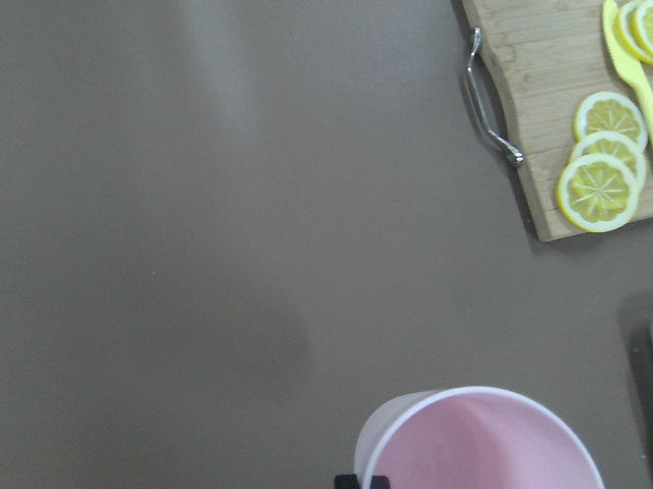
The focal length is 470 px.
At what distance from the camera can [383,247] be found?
0.34 metres

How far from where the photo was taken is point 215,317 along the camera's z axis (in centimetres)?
32.1

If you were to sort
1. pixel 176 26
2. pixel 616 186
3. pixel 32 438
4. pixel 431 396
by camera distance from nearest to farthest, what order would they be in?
pixel 431 396, pixel 32 438, pixel 616 186, pixel 176 26

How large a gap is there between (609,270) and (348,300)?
0.650 ft

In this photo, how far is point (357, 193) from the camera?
0.35m

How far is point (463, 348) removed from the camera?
1.087 feet

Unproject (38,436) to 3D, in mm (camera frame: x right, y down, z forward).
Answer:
(-181, 119, 296)

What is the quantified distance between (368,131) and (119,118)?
18.3 centimetres

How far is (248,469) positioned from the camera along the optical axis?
0.30m

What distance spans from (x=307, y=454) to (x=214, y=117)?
245 mm

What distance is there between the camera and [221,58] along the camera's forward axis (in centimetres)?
36.1

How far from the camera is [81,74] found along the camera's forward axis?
0.35 m

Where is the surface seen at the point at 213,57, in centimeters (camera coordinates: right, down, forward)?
(-8.6, -14.5, 36.1)

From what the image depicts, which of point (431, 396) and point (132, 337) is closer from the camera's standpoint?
point (431, 396)

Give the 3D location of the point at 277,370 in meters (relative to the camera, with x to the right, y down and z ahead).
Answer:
(-0.033, 0.082, 0.317)

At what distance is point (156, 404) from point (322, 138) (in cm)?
21.8

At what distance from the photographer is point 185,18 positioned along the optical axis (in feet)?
1.20

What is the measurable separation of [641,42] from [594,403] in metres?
0.28

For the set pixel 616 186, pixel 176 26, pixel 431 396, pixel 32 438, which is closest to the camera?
pixel 431 396

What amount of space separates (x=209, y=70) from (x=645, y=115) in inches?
13.07

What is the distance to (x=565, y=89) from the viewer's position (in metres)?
0.36

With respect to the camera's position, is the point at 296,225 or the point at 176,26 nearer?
the point at 296,225
